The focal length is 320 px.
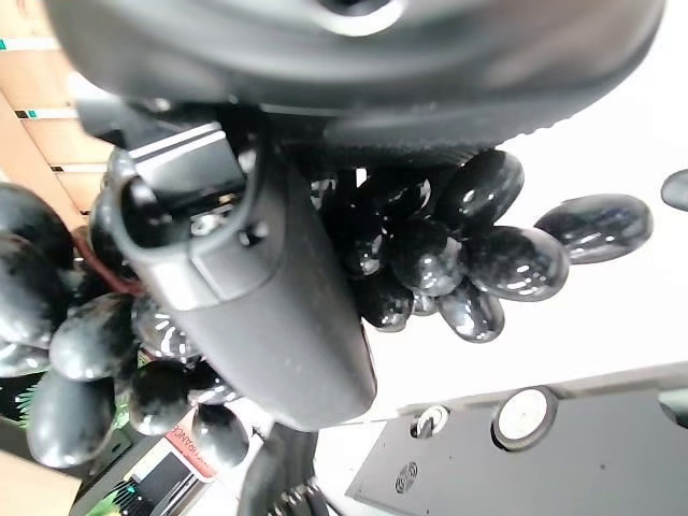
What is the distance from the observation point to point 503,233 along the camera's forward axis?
3.55 inches

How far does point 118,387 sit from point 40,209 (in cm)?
5.8

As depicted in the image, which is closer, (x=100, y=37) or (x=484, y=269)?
(x=100, y=37)

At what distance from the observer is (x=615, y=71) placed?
4.9 centimetres

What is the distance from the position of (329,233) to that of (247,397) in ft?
0.172

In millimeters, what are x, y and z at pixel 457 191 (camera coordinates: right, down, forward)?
(33, -22, 93)

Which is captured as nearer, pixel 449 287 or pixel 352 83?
pixel 352 83

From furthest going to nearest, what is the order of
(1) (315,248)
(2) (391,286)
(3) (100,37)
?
(2) (391,286) → (1) (315,248) → (3) (100,37)

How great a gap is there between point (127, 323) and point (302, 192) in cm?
6.5

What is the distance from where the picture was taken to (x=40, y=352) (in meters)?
0.090

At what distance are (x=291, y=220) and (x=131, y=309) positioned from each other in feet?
0.198

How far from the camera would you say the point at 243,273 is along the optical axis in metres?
0.057

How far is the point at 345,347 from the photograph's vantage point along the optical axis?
0.085m

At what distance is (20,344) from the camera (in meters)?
0.087

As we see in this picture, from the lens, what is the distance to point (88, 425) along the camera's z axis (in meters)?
0.088

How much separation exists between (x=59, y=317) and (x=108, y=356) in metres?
0.018

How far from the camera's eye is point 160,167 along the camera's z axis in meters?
0.053

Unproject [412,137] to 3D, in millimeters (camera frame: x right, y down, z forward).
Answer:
(13, -25, 61)

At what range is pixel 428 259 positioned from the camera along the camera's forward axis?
0.089m

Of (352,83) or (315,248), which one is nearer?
(352,83)

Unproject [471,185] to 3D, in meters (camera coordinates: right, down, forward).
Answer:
(0.036, -0.023, 0.091)

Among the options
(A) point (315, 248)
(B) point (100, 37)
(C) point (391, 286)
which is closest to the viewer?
(B) point (100, 37)
